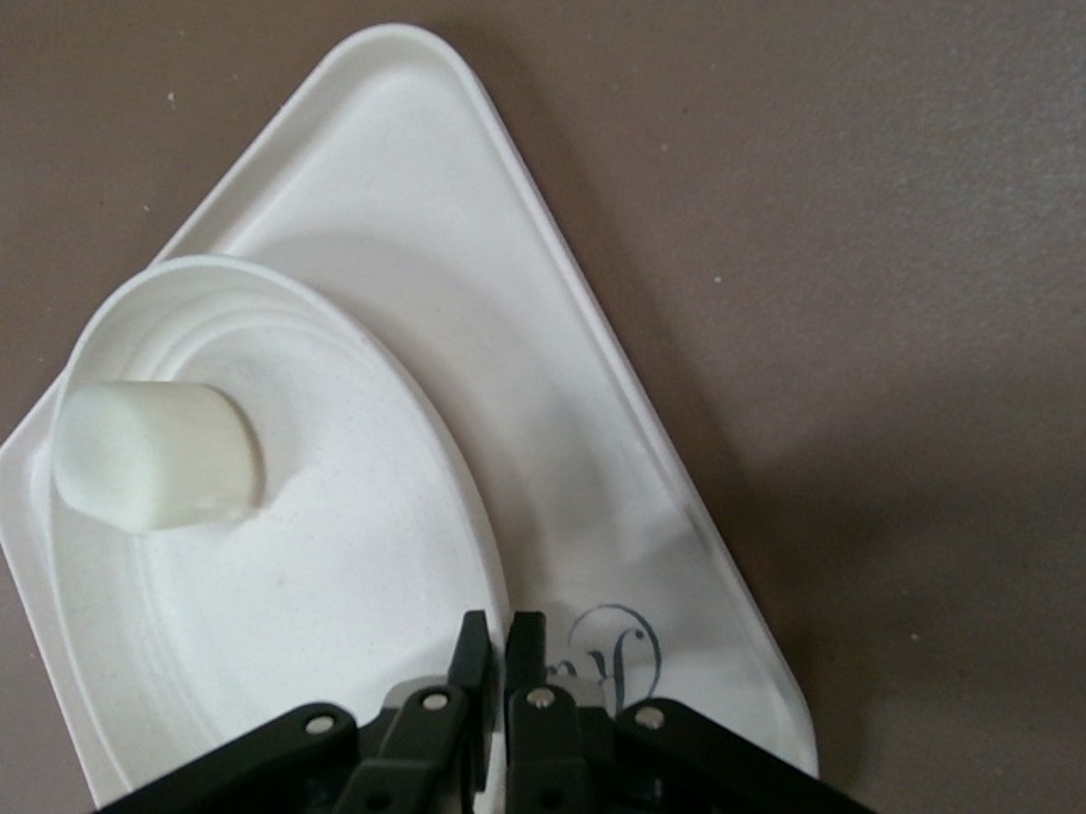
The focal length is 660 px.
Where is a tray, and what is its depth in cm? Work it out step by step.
Location: (386, 194)
Edges: (273, 121), (772, 641)
Apparent span = √((772 - 273)² + (641 - 121)²) = 721 px
True span ≈ 18.3 cm
Depth = focal length · true span / apparent span = 660 · 18.3 / 721 = 16.8 cm
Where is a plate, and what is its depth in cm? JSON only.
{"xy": [206, 628], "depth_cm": 23.5}
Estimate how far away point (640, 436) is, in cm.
15.1
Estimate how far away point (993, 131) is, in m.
0.116
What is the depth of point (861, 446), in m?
0.132
